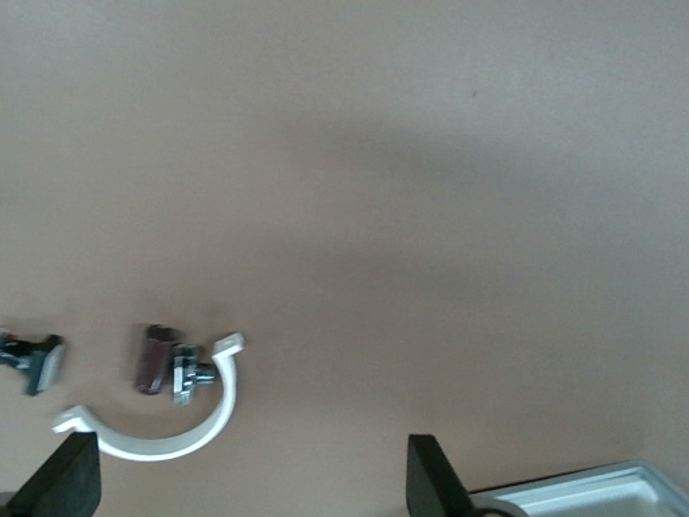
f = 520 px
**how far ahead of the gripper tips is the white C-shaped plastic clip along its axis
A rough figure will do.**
35 cm

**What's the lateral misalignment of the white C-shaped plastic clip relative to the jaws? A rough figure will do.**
14 cm to the left

